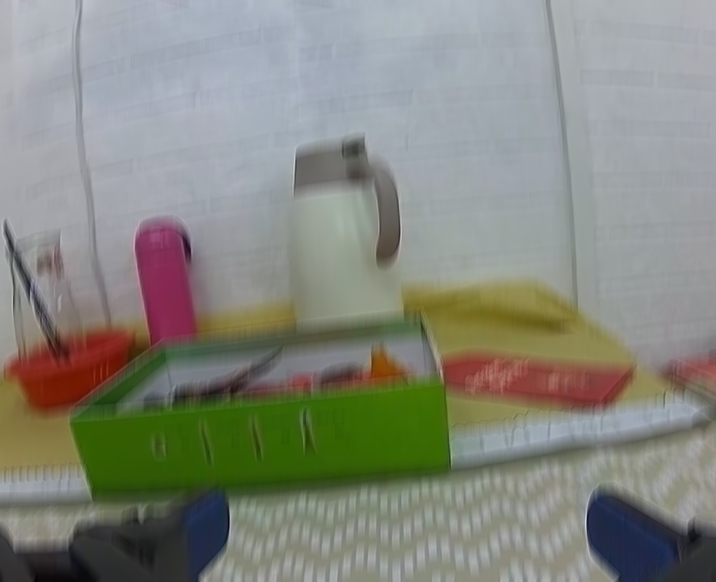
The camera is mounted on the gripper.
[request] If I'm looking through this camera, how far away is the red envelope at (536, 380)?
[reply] 53 cm
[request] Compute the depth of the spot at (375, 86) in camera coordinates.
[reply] 73 cm
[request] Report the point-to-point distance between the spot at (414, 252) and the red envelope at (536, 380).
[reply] 29 cm
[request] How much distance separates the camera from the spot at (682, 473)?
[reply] 32 cm
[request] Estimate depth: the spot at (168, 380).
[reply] 59 cm
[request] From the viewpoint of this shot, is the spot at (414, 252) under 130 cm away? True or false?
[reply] True
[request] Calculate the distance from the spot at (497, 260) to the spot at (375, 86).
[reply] 29 cm
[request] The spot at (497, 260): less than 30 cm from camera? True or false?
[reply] False
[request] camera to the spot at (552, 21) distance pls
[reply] 71 cm
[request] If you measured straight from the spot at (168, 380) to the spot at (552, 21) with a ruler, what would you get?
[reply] 68 cm
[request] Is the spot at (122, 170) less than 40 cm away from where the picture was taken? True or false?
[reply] False
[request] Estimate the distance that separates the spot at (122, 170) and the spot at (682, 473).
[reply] 76 cm
